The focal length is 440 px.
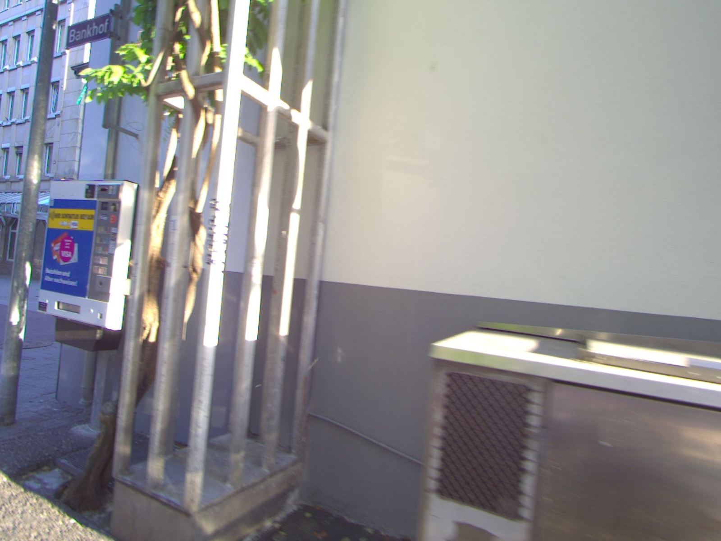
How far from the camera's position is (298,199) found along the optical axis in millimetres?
2601

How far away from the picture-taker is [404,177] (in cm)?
267

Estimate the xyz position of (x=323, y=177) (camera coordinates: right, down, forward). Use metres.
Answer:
(-0.23, -0.56, 2.81)

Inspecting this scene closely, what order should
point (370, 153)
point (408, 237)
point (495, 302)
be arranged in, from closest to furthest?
point (495, 302) → point (408, 237) → point (370, 153)

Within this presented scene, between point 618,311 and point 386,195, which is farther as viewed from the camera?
point 386,195

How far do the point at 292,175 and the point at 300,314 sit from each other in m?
0.87

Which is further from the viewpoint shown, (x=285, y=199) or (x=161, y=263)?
(x=285, y=199)

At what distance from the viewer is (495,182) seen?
2.44 meters

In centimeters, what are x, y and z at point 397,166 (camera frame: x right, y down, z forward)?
(22, -60, 269)

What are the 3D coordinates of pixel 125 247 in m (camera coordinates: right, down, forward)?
(-1.70, -0.16, 3.16)

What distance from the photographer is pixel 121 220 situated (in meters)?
3.13

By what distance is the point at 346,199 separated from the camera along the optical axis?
284 cm

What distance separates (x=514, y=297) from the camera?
7.52ft

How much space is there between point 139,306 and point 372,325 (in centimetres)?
184

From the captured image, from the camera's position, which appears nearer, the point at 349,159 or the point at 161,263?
the point at 161,263

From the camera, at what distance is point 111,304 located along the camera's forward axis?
3096 millimetres

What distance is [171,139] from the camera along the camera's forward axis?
2.50 metres

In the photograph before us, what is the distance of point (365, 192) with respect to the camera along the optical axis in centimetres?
279

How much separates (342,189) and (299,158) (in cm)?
40

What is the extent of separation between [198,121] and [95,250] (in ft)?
5.23

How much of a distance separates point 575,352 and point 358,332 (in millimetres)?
1179

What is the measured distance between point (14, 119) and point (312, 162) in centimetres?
2900

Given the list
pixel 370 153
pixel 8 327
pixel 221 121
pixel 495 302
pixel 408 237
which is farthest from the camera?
pixel 8 327
